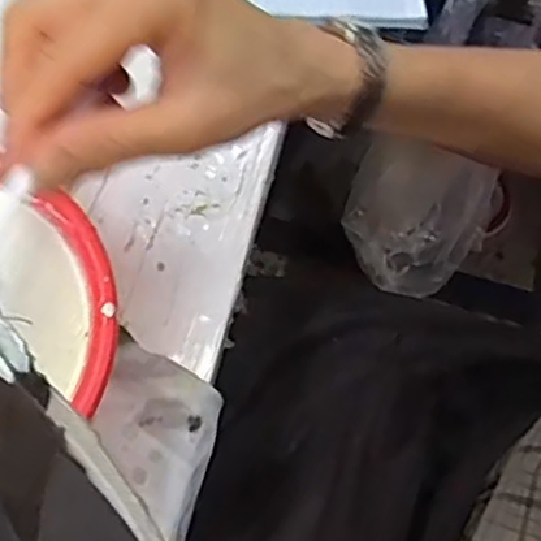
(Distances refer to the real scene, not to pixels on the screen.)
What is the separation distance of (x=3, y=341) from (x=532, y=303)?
115.9 centimetres

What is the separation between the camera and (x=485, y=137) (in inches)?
14.66

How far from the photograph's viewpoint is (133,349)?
47.2 centimetres

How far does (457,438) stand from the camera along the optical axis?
45.6 cm

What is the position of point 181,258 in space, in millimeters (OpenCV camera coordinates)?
(-58, -9, 500)

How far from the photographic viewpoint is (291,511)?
0.494 meters

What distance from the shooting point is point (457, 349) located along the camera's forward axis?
0.524m

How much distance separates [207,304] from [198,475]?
0.328ft

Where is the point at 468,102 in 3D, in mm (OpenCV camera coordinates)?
(91, -79, 360)

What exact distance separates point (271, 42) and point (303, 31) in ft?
0.086

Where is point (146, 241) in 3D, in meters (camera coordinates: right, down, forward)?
(-0.080, -0.019, 0.494)

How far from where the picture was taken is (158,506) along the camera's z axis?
0.450 metres

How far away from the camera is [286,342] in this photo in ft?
1.866

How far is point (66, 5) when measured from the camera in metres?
0.260

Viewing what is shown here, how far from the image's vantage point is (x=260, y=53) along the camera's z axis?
0.919 feet

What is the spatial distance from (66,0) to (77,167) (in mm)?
62

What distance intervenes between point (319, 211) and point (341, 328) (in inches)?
25.85
